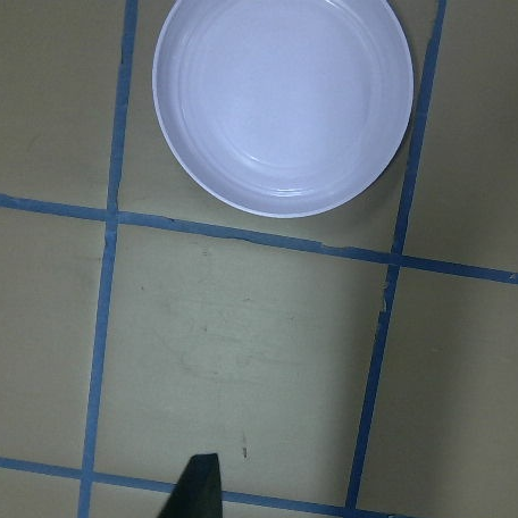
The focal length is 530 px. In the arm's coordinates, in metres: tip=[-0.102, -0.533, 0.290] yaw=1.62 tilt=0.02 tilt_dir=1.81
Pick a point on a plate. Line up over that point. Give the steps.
Plate: at (284, 95)
Going straight down, the gripper lands at: (347, 302)
Gap right in the picture ≈ -0.048 m
Gap up in the picture ≈ 0.174 m
Picture right, in the arm's axes = (cos(yaw), sin(yaw)) = (cos(1.62), sin(1.62)) = (-0.049, 0.999)
Picture up, in the arm's axes = (-sin(yaw), cos(yaw)) = (-0.999, -0.049)
Move = gap right × picture right + gap up × picture up = -0.048 × (-0.049, 0.999) + 0.174 × (-0.999, -0.049) = (-0.171, -0.056) m
Goal = tip + move = (-0.102, -0.533) + (-0.171, -0.056) = (-0.273, -0.589) m
Length of the move = √((-0.171)² + (-0.056)²) = 0.180 m
Lined up already (within 0.02 m)? 0.180 ≥ 0.02, so no
